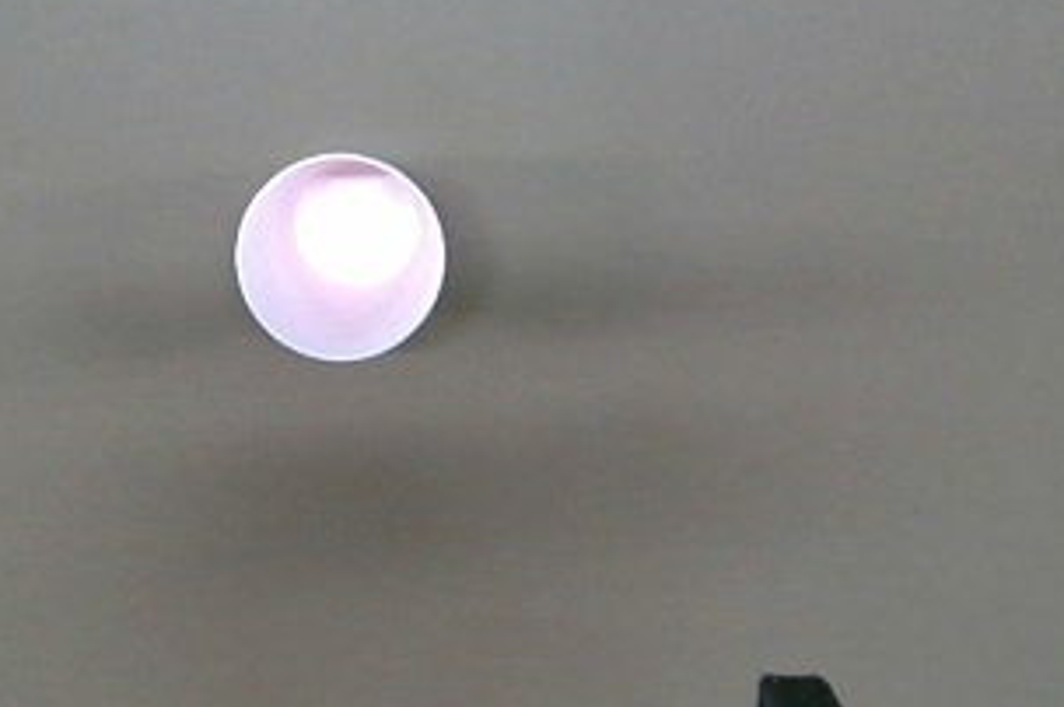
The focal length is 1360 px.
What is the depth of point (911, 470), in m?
0.591
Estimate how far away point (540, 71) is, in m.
0.568
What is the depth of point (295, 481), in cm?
59.2
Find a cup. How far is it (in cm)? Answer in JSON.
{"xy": [341, 253], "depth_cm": 53.4}
